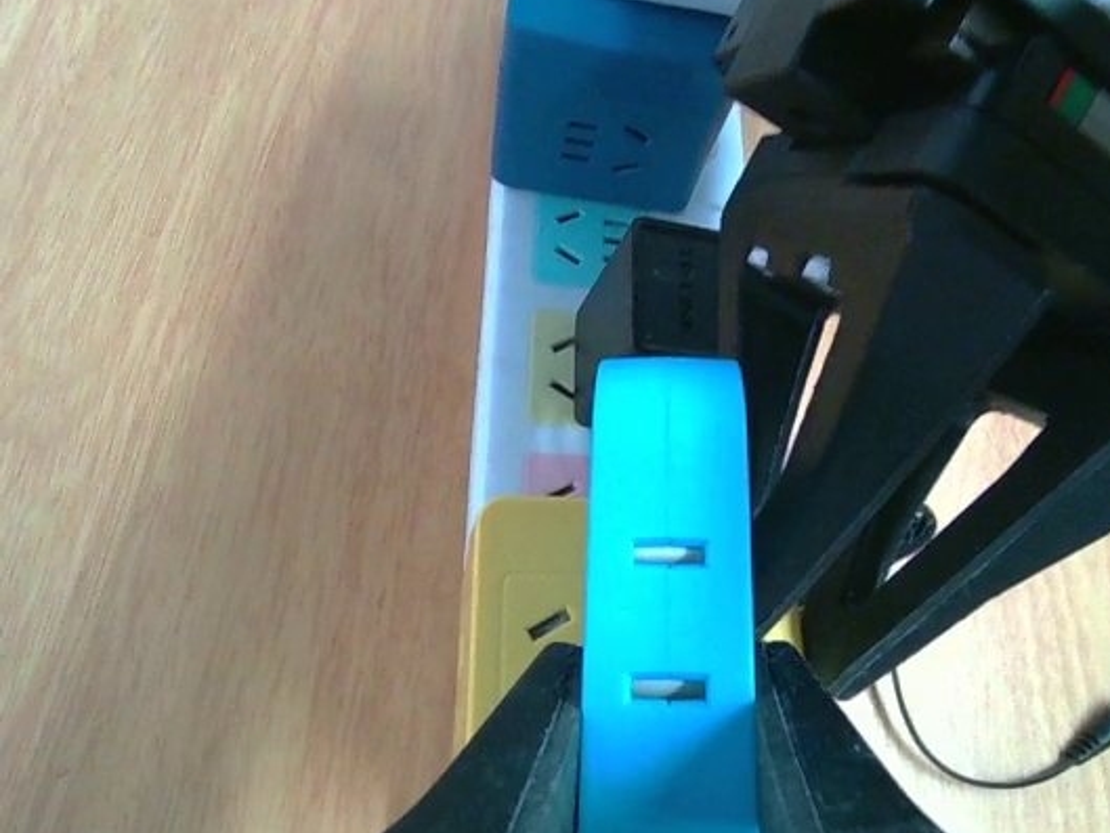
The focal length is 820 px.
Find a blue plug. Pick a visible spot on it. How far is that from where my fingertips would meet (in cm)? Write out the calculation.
Where the fingertips would meet: at (670, 687), depth ~ 9.5 cm
Blue plug: at (668, 531), depth ~ 8.1 cm
Forward = object depth - fingertip depth = 8.1 - 9.5 = -1.4 cm
Right of the fingertips ~ 0.0 cm
Down from the fingertips ~ -2.1 cm
Straight-line distance = sqrt(forward**2 + right**2 + down**2) = sqrt((-1.4)**2 + 0.0**2 + (-2.1)**2) = 2.5 cm
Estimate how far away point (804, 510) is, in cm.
11.1
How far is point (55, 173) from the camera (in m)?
0.24
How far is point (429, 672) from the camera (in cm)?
21.3
